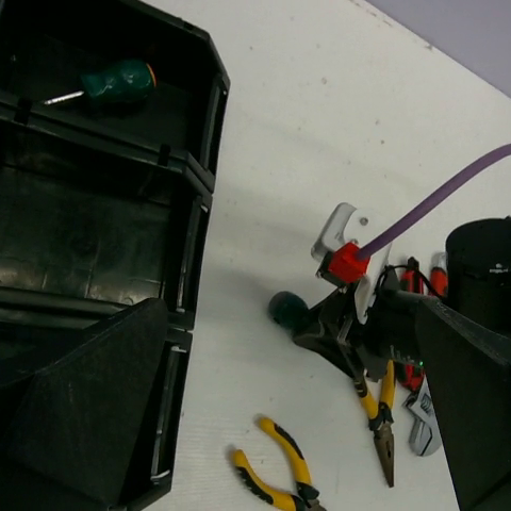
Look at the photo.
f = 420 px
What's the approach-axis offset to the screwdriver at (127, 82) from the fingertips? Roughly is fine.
0.25 m
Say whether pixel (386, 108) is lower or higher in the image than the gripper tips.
higher
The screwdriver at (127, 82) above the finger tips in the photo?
yes
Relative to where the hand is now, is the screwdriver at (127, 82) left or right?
left
